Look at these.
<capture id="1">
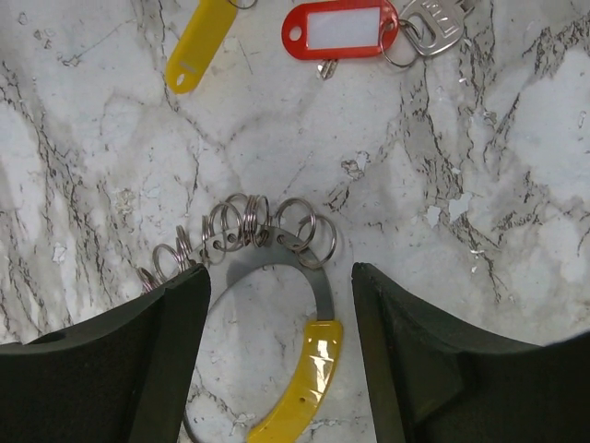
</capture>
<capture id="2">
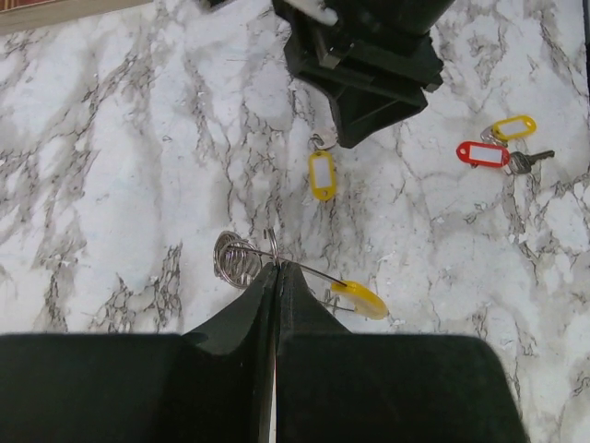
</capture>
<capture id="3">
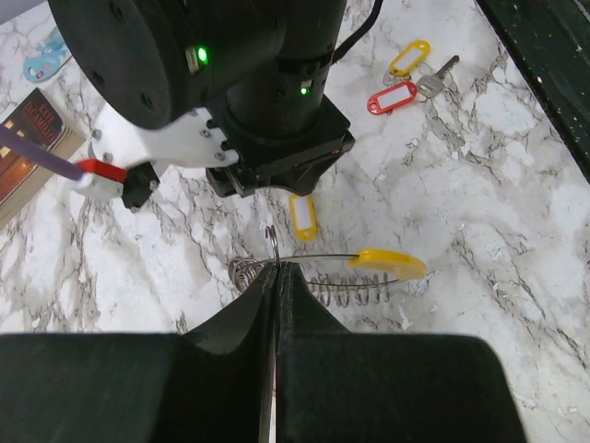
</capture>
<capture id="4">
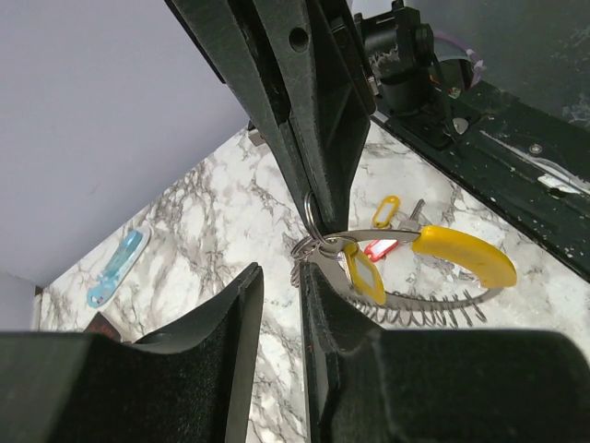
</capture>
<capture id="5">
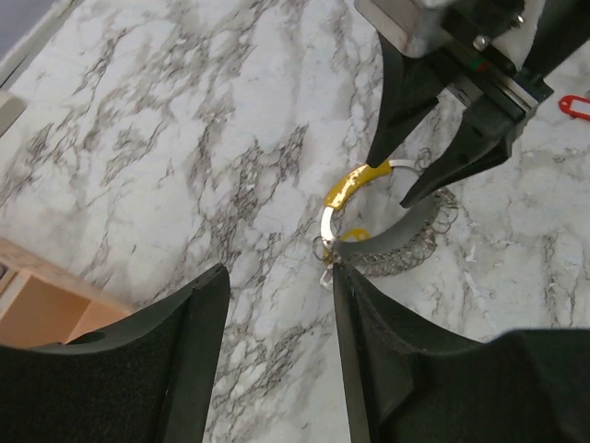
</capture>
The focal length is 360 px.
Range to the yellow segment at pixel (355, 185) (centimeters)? 36.0 cm.
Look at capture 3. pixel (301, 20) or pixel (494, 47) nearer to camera Pixel (301, 20).
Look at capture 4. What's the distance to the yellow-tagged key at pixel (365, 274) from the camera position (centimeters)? 16.6 cm.
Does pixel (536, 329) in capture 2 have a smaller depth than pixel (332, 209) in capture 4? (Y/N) N.
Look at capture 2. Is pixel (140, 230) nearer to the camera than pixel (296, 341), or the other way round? Pixel (296, 341).
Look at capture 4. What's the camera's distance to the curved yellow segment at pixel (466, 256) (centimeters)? 15.3 cm.
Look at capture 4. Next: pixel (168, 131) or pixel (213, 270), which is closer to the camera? Pixel (213, 270).
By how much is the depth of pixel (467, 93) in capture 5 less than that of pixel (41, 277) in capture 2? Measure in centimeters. 9.3 cm.
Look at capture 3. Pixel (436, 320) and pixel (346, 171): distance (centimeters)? 15.6 cm.
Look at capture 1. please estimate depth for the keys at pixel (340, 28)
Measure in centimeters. 14.7 cm.
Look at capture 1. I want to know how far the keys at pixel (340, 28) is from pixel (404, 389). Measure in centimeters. 13.5 cm.
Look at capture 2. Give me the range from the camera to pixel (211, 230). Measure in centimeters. 31.6 cm.
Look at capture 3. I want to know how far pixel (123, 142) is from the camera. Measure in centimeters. 18.3 cm.
